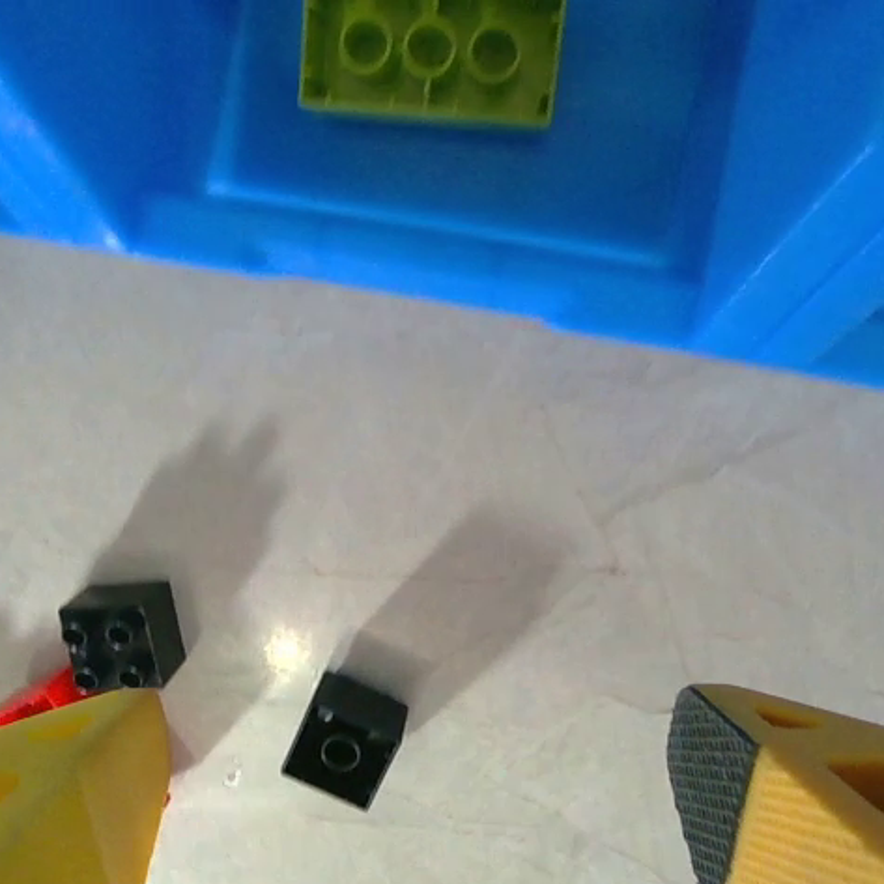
Question: Toward the red lego near (32, 696): must the lime-green lego near (427, 60) shift left or right in the frame?
Answer: left

Question: Given that the red lego near (32, 696) won't move, must the black cube near (352, 729) go left or right to reach it?
Answer: left

Question: Is a finger opening of 2 centimetres wide enough for the black cube near (352, 729)?
Answer: no

Question: Direction in the image for moving the red lego near (32, 696) to the lime-green lego near (427, 60)? Answer up or down.
Answer: up

Question: Image-space vertical direction needed to move the black cube near (352, 729) onto the lime-green lego near (427, 60): up or down?
Answer: up

